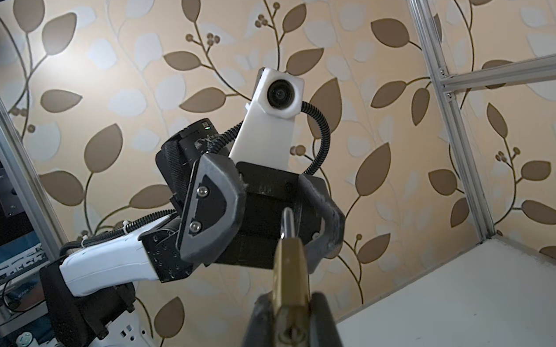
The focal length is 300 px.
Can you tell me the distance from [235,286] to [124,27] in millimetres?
649

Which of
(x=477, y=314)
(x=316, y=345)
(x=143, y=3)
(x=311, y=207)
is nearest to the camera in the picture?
(x=316, y=345)

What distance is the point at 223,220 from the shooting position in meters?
0.167

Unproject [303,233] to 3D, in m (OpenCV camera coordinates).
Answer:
(0.019, 0.039, 0.219)

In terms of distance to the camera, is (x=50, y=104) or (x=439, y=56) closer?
(x=50, y=104)

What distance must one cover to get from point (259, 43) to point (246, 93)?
0.123 meters

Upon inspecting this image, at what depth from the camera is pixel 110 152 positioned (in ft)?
2.339

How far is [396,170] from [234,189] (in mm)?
741

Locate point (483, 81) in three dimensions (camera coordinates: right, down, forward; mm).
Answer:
(467, -196, 633)

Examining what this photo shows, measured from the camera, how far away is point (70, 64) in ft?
2.207

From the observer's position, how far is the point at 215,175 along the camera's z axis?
0.186m

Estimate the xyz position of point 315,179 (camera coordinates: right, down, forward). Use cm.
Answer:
(3.0, 0.4, 22.8)

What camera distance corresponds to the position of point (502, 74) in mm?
583

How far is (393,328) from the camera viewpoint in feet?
2.251

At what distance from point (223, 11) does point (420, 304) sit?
2.641ft

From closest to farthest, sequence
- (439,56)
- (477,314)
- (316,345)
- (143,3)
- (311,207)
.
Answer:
(316,345) < (311,207) < (477,314) < (143,3) < (439,56)

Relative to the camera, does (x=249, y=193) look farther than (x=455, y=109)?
No

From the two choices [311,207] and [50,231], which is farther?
[50,231]

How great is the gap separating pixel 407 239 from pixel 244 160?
75.0 cm

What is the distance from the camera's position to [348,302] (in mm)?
845

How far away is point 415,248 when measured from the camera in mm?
852

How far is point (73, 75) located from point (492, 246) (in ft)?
3.626

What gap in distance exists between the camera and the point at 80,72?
0.678 metres
